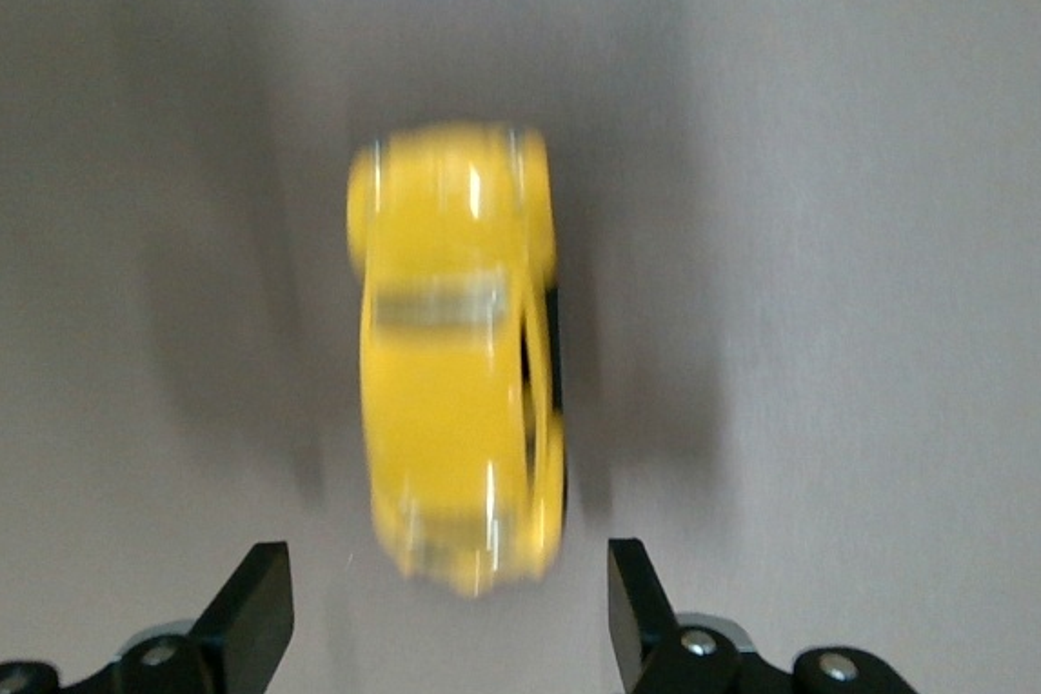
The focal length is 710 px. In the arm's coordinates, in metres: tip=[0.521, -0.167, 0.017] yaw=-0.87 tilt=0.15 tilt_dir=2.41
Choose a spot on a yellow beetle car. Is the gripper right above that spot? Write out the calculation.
Yellow beetle car: at (449, 211)
Where the gripper would land: (464, 529)
Gap right in the image ≈ 0.004 m
Gap up in the image ≈ 0.081 m
Image right, in the arm's axes = (cos(yaw), sin(yaw)) = (cos(-0.87), sin(-0.87)) = (0.645, -0.764)
Image up, in the arm's axes = (-sin(yaw), cos(yaw)) = (0.764, 0.645)
Move = gap right × image right + gap up × image up = 0.004 × (0.645, -0.764) + 0.081 × (0.764, 0.645) = (0.064, 0.049) m
New position = tip + move = (0.521, -0.167) + (0.064, 0.049) = (0.585, -0.118) m
Length of the move = √(0.064² + 0.049²) = 0.081 m
Lined up (within 0.02 m)? 0.081 ≥ 0.02, so no
